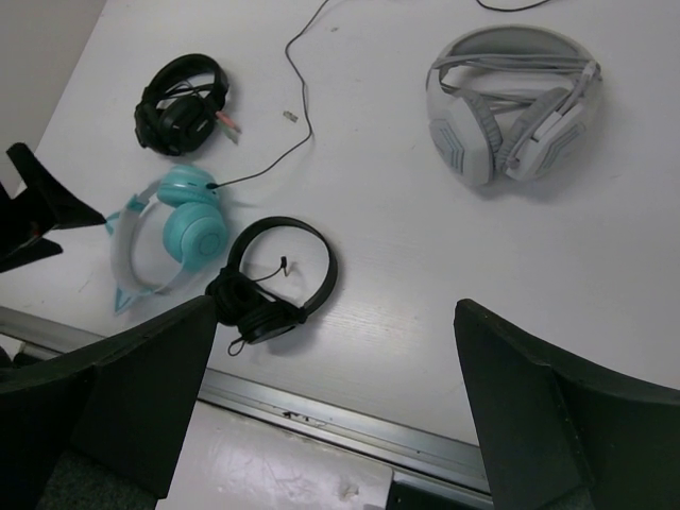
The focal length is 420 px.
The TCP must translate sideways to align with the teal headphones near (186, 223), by 207 mm left.
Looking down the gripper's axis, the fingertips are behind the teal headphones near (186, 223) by 292 mm.
